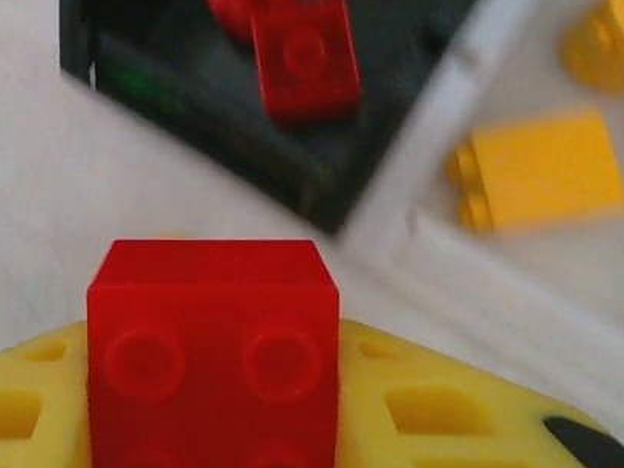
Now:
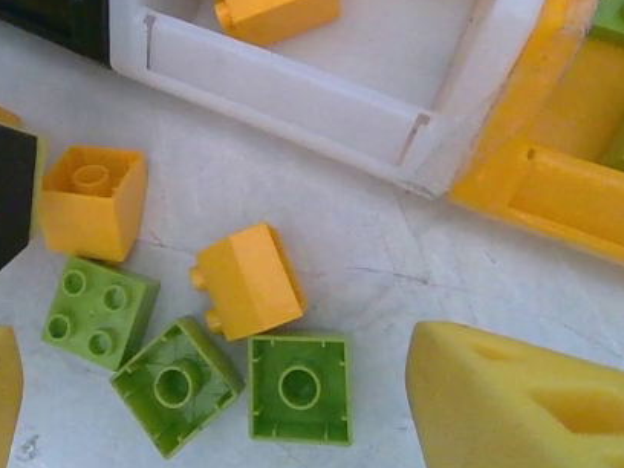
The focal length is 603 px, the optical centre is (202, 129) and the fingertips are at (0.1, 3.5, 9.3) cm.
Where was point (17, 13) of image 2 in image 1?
[226, 152]
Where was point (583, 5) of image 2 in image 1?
out of view
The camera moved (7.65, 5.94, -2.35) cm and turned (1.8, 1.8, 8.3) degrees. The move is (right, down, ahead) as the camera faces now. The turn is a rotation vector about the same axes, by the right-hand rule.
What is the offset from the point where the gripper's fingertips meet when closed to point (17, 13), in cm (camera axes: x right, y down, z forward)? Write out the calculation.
Same point in image 1: (226, 152)
Lens distortion: small
Corrected for the turn = (226, 152) rotated by (-1.8, -1.8, -8.3) degrees = (212, 169)
Parallax in x = 212 - 17 = 195 px
Pixels from centre = 212 - 202 = 10 px
Depth = (focal length * move right - pixels from centre * move ahead) / parallax = (603 * 7.65 - 10 * (-2.35)) / 195 = (4612.95 - (-23.5)) / 195 = 4636.45 / 195 = 23.8 cm
Right of the camera = (x - centre x) * depth / focal length = (17 - 202) * 23.8 / 603 = -7.3 cm
Down from the camera = (y - centre y) * depth / focal length = (13 - 129) * 23.8 / 603 = -4.6 cm
From the fingertips = (right, down, depth) - fingertips = (-7.3, -4.6, 23.8) - (0.1, 3.5, 9.3) = (-7.4, -8.1, 14.5) cm
Would closing now pinch that exact spot? no
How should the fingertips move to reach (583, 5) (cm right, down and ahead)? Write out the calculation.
Same point in image 1: out of view, so can't triangulate
Depth by eye: about 13.8 cm
Right of the camera = (x - centre x) * depth / focal length = (583 - 202) * 13.8 / 603 = 8.7 cm
Down from the camera = (y - centre y) * depth / focal length = (5 - 129) * 13.8 / 603 = -2.8 cm
From the fingertips = (right, down, depth) - fingertips = (8.7, -2.8, 13.8) - (0.1, 3.5, 9.3) = (8.6, -6.3, 4.5) cm
Would closing now pinch that exact spot? no
